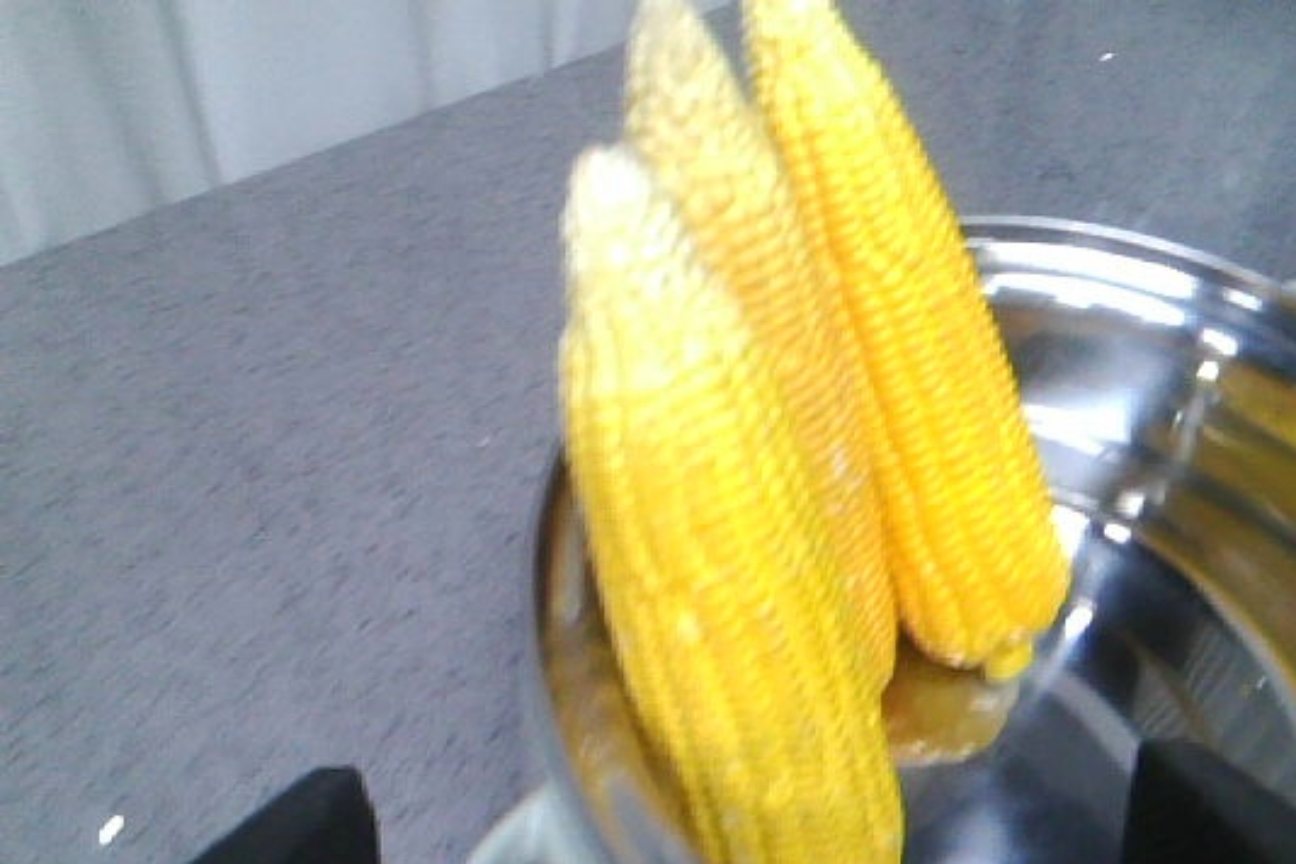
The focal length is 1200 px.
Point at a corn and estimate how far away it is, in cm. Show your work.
Position in the image: (753, 690)
Opposite edges: (597, 581), (821, 516)
Size in pixels = √((821 - 597)² + (581 - 516)²) = 233 px
Physical size ≈ 4.7 cm
Distance from the camera = focal length · physical size / size in pixels = 1200 · 4.7 / 233 = 24.2 cm
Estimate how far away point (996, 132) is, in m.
0.632
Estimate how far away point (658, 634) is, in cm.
23.9
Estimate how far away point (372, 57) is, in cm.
55.4
